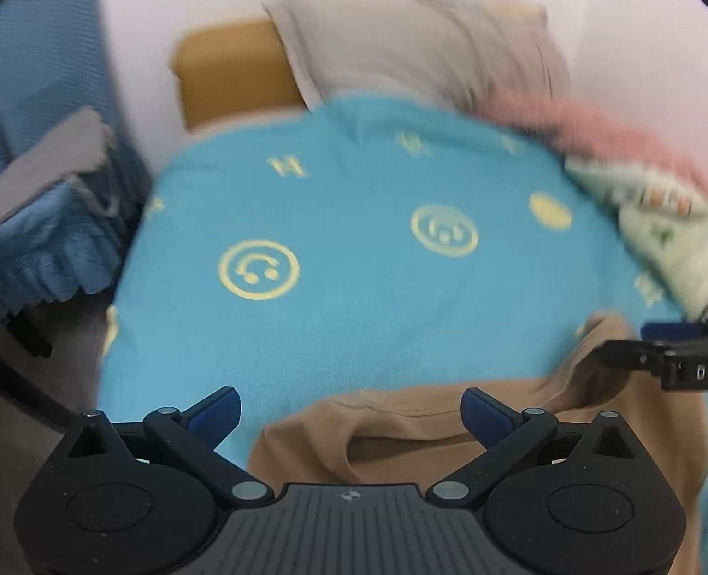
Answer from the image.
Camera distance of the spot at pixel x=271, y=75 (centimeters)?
53.2 cm
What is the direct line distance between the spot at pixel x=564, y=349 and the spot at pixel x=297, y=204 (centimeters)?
27.3 cm
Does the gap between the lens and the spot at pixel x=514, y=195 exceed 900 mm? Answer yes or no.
no
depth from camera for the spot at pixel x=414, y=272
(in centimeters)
27.6 cm
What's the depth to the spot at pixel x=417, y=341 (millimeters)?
236 mm
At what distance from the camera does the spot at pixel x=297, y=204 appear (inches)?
12.8 in
